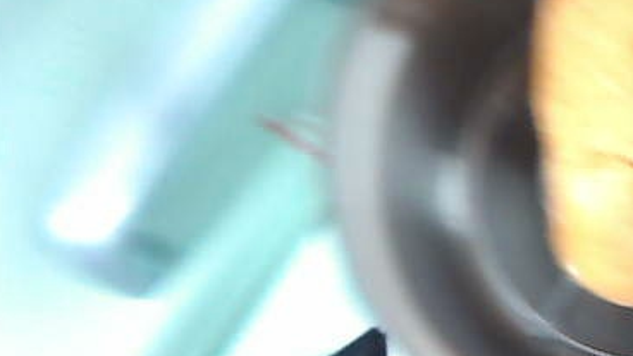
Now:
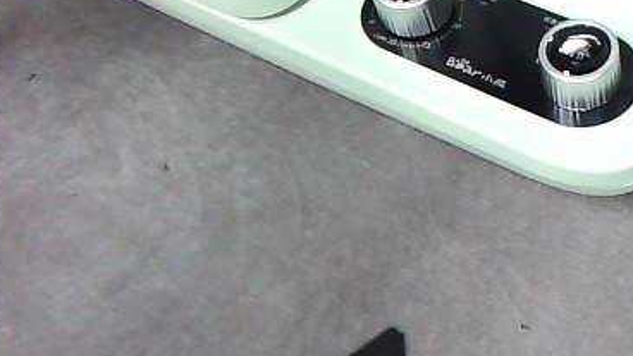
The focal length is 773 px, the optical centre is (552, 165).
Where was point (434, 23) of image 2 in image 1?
out of view
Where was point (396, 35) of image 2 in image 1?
out of view
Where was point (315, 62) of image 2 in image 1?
out of view
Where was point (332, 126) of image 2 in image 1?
out of view
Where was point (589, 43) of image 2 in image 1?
out of view
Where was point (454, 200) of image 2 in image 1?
out of view
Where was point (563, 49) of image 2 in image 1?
out of view
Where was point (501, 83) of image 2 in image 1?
out of view
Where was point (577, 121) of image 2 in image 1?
out of view
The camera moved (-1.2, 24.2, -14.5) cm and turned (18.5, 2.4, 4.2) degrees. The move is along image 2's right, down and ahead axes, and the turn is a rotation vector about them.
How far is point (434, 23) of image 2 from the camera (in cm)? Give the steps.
Match in image 1: out of view, so can't triangulate
Depth by eye ~ 33.9 cm
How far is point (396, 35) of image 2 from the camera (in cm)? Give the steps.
Match in image 1: out of view, so can't triangulate
Depth by eye ~ 34.5 cm
